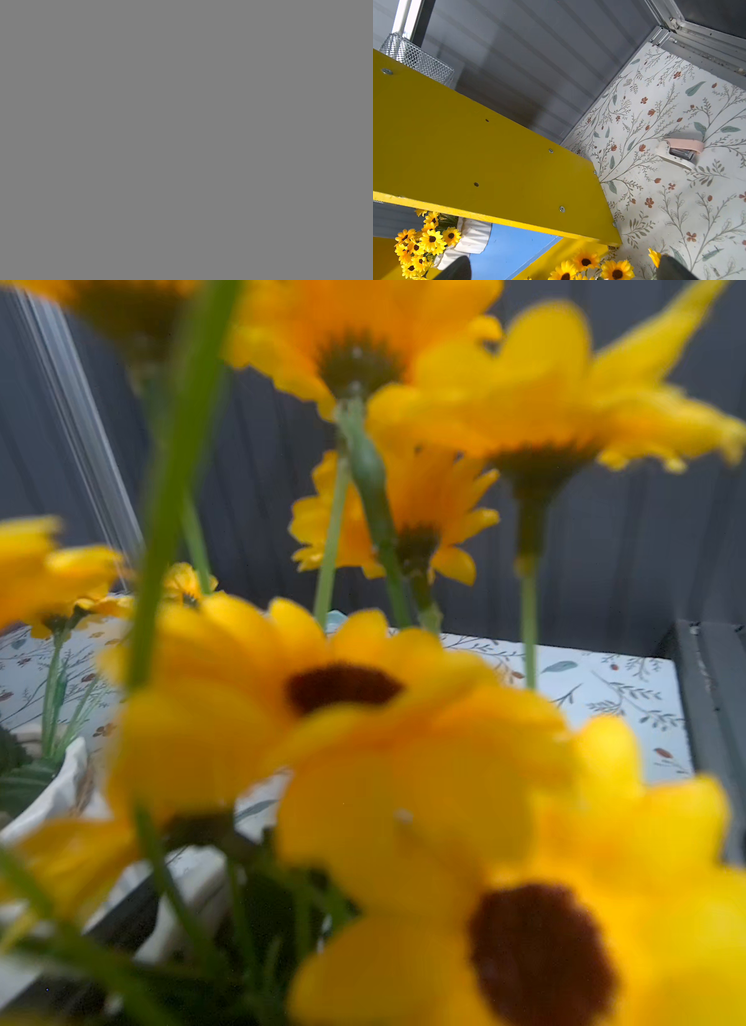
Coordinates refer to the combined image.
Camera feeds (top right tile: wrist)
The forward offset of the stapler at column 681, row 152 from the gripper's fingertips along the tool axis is 21.5 cm.
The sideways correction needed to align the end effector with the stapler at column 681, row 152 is 17.7 cm right.
